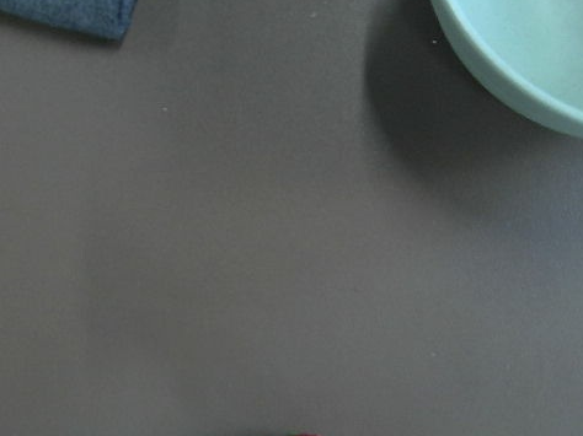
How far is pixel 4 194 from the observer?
0.21m

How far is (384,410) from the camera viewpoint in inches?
7.81

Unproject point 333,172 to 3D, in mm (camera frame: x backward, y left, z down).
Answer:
(-208, -16, -17)

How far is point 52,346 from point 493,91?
17.4cm

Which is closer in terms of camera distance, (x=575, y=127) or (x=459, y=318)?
(x=575, y=127)

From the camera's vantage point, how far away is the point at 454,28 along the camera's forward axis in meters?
0.16

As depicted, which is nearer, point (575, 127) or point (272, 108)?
point (575, 127)

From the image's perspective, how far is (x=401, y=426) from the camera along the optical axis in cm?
19.8

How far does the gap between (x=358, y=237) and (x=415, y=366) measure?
0.05 m

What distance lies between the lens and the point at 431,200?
0.20 metres

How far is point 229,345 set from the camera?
0.20 meters

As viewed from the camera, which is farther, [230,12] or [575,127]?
[230,12]

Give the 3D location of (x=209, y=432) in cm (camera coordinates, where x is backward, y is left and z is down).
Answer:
(-20.1, 2.9, 7.6)

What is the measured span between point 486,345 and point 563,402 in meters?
0.03

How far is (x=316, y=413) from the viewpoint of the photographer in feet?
0.66

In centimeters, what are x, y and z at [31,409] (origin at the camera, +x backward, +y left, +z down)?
(-20.6, 9.3, 6.9)

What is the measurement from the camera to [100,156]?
213 mm

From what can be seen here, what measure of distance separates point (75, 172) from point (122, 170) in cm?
1.7

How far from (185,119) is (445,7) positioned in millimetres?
103

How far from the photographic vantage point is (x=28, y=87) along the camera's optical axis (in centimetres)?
21.7

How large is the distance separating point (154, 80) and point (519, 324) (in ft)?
0.53
